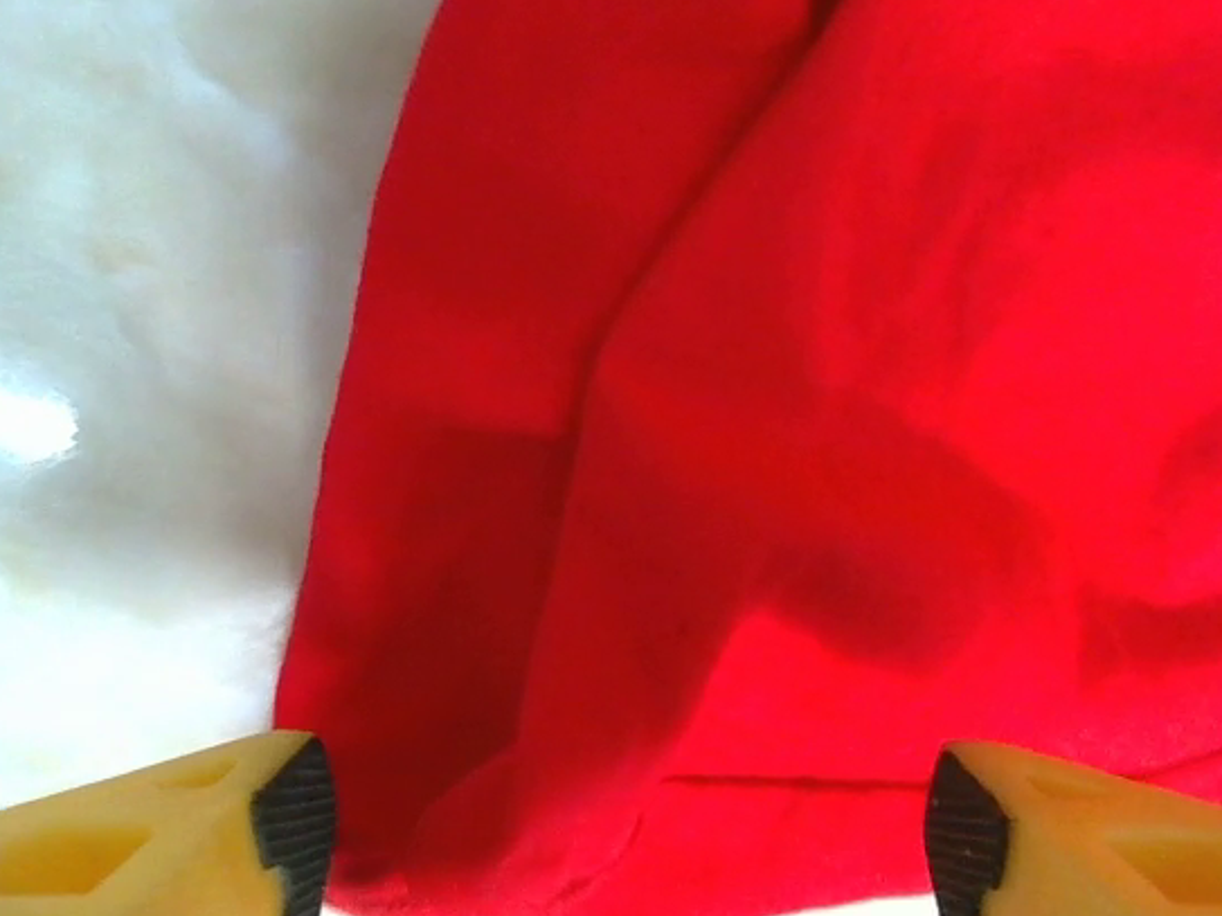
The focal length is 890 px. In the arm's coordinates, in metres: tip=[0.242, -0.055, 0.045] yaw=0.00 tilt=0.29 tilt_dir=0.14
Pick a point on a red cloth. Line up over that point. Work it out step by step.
Red cloth: at (849, 383)
Spot straight below the gripper: (592, 687)
Gap right in the image: about 0.034 m
Gap up in the image: about 0.034 m
Image right, in the arm's axes = (cos(yaw), sin(yaw)) = (cos(0.00), sin(0.00)) = (1.000, 0.000)
Image up, in the arm's axes = (-sin(yaw), cos(yaw)) = (0.000, 1.000)
Move = gap right * image right + gap up * image up = 0.034 * (1.000, 0.000) + 0.034 * (0.000, 1.000) = (0.034, 0.034) m
Goal = tip + move = (0.242, -0.055) + (0.034, 0.034) = (0.276, -0.021) m
Length of the move = sqrt(0.034^2 + 0.034^2) = 0.048 m
Lined up to begin with (within 0.02 m)? 0.048 >= 0.02, so no
